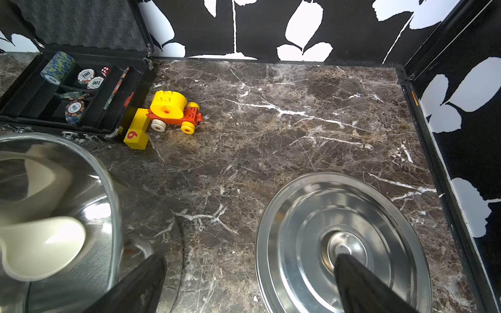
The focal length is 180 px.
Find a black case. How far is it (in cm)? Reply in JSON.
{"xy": [98, 30], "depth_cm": 40.0}
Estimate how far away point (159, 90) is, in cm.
42.8
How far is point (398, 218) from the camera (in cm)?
29.9
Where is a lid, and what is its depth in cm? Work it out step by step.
Pixel: (327, 215)
Endpoints: (256, 242), (418, 242)
Apparent size = 418 − 256 = 162 px
Actual size ≈ 26.5 cm
Distance from the camera = focal length × actual size / apparent size = 180 × 26.5 / 162 = 29.4 cm
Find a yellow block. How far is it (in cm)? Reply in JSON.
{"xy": [136, 138], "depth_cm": 34.3}
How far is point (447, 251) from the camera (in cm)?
28.1
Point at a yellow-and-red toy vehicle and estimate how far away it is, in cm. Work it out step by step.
Pixel: (171, 110)
Endpoints: (148, 110), (201, 114)
Apparent size = √((201 − 148)² + (114 − 110)²) = 53 px
Actual size ≈ 10.0 cm
Distance from the camera = focal length × actual size / apparent size = 180 × 10.0 / 53 = 34.0 cm
